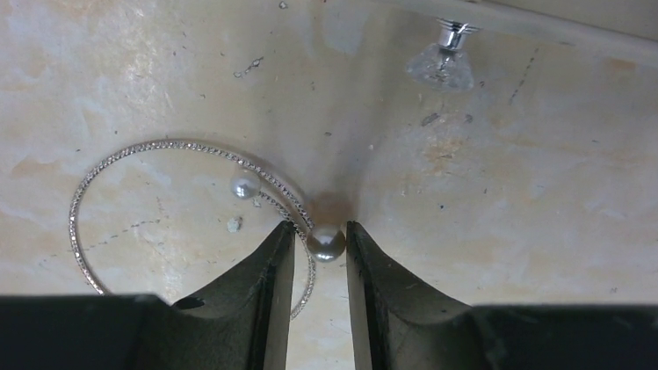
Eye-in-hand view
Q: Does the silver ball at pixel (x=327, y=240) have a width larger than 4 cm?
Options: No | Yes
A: No
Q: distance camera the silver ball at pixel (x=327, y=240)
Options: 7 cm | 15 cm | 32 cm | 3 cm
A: 15 cm
